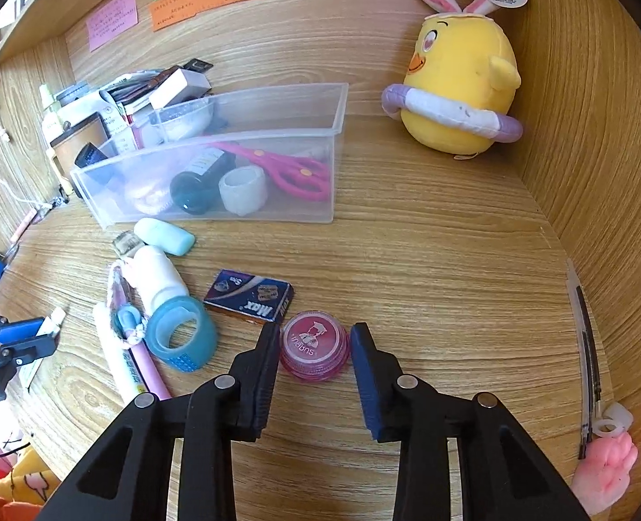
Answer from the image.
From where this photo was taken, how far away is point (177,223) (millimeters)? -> About 211 mm.
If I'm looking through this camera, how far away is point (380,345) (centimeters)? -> About 13.0 cm.
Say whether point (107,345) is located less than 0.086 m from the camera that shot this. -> No.
